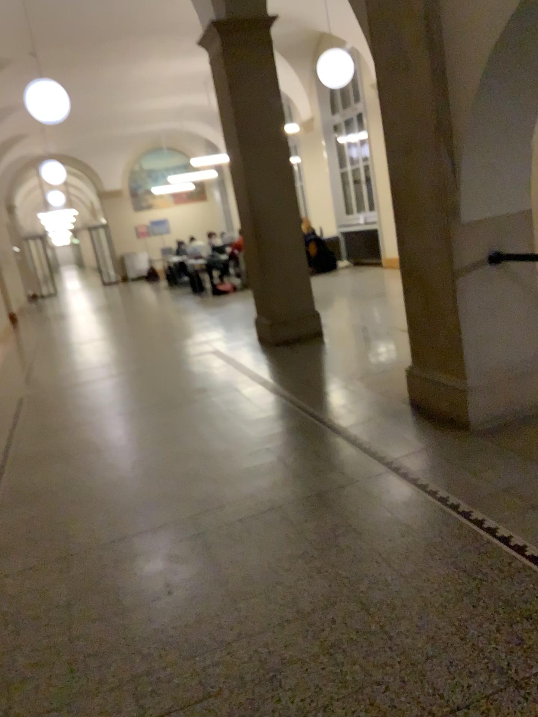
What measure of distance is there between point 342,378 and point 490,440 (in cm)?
168

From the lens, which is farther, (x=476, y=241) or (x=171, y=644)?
(x=476, y=241)

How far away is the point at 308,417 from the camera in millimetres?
4102

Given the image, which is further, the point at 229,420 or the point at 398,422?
the point at 229,420

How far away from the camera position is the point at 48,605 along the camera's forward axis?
2.45 meters

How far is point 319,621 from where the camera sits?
2059 mm

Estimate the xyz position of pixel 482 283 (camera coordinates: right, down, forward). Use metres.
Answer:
(1.19, -0.38, 3.33)

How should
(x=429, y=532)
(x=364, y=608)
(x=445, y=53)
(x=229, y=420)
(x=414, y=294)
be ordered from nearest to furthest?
(x=364, y=608) < (x=429, y=532) < (x=445, y=53) < (x=414, y=294) < (x=229, y=420)

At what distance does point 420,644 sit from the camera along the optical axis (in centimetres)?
187

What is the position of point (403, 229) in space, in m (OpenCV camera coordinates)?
(0.81, -0.72, 3.56)

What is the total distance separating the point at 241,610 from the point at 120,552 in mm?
812

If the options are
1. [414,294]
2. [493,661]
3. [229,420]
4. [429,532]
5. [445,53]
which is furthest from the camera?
[229,420]

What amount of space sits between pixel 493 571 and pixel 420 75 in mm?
2429

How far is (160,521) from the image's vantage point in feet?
9.84

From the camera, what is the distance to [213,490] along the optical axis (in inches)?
128

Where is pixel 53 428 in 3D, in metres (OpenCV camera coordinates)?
(-1.72, 0.62, 4.81)

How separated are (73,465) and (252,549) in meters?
1.86

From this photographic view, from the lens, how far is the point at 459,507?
260cm

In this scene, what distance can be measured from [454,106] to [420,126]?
0.23 meters

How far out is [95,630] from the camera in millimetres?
2234

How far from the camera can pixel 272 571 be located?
94.5 inches

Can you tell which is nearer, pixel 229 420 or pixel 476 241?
pixel 476 241

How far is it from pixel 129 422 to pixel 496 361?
2.72 meters
